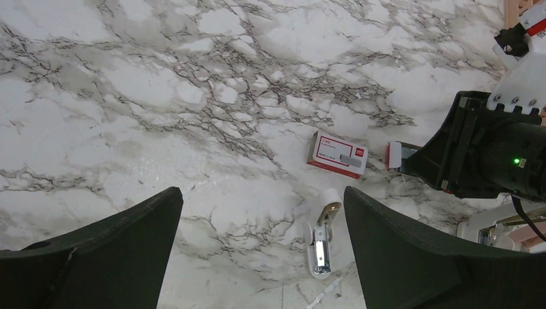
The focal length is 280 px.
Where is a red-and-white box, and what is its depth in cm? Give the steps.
Position in the image: (338, 156)
Edge pixels: (310, 146), (365, 163)
Apparent size = sqrt((365 - 310)**2 + (163 - 146)**2) = 58 px
Real size ~ 7.0 cm
Distance from the camera = focal length * real size / apparent size = 280 * 7.0 / 58 = 33.8 cm
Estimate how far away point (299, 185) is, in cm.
33.3
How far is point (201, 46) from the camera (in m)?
0.34
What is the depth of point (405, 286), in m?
0.08
